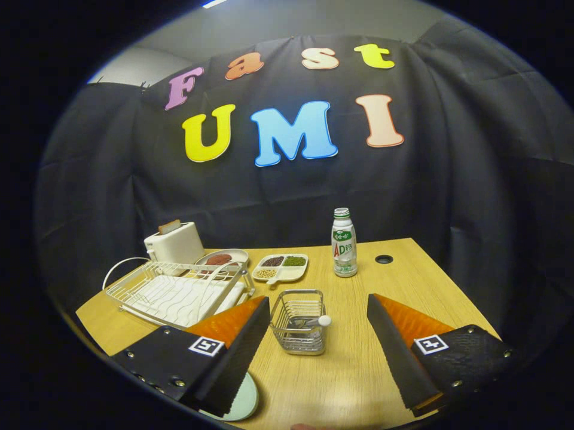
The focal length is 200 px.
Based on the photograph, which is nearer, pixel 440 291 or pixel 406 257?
pixel 440 291

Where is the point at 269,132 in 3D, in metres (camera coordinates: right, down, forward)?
(-0.091, -0.413, 0.794)

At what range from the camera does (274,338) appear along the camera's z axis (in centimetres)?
28.9

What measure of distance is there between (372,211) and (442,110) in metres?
0.66

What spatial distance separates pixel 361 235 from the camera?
2.610 feet

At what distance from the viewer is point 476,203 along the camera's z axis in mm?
486

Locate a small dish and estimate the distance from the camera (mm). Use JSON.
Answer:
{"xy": [224, 258], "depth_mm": 689}

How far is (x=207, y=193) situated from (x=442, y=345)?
98.6 centimetres

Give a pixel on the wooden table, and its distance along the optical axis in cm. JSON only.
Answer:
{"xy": [400, 281], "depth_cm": 39.6}

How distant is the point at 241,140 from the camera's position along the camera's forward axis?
825 millimetres

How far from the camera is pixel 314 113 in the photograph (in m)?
0.74

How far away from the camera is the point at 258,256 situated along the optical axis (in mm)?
726

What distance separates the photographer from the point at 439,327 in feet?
0.22

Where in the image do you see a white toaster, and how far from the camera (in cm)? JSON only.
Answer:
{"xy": [174, 243], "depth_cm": 61.0}

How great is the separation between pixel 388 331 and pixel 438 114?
37.81 inches

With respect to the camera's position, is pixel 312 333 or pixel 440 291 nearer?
pixel 312 333

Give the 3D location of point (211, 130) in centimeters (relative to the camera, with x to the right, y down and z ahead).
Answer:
(-39.0, -47.4, 83.9)

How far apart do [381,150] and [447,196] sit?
1.208 feet

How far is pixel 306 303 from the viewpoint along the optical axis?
0.29 metres

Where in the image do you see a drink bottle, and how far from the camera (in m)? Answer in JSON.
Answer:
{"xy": [343, 243], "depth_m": 0.449}

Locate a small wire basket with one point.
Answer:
(298, 322)

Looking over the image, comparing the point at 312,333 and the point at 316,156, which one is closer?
the point at 312,333

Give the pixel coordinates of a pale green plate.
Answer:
(245,402)
